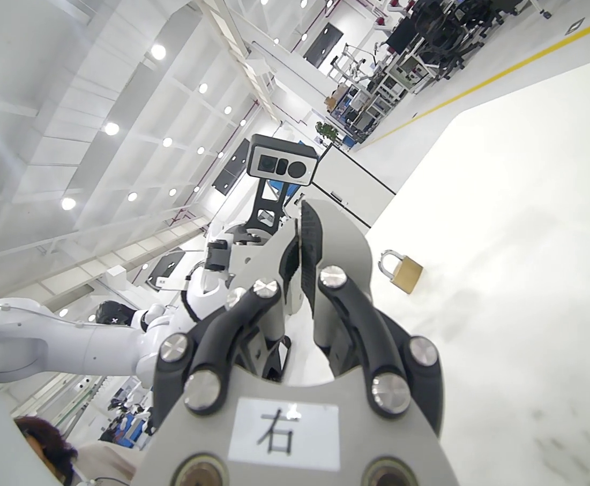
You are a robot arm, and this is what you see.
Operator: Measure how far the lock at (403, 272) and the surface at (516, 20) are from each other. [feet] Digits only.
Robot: 13.9
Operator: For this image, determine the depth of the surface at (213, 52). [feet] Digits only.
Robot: 13.4
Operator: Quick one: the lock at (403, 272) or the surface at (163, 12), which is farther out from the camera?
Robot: surface at (163, 12)
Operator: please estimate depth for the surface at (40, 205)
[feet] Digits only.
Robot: 10.7
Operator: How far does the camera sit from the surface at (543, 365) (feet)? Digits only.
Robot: 0.6
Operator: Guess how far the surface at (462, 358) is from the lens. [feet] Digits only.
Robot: 0.8
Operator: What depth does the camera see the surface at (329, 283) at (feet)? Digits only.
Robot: 0.3
